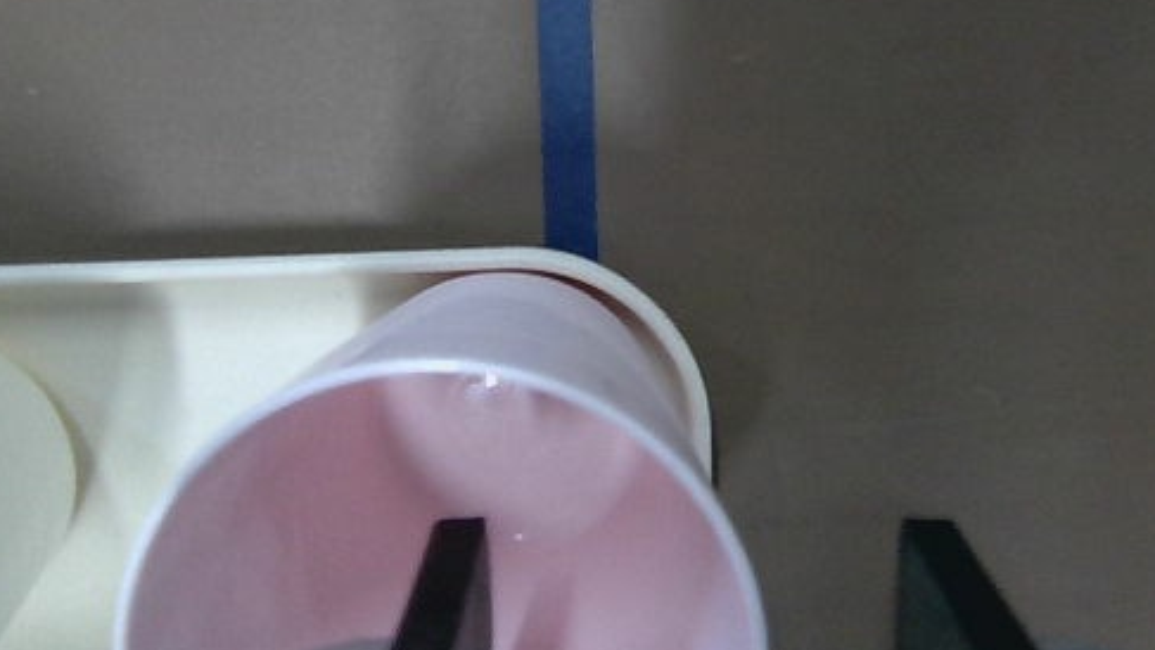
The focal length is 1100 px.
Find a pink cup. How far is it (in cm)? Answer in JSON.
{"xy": [499, 399], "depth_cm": 21.1}
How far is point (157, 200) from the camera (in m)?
0.205
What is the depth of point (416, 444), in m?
0.212
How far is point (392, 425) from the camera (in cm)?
21.0
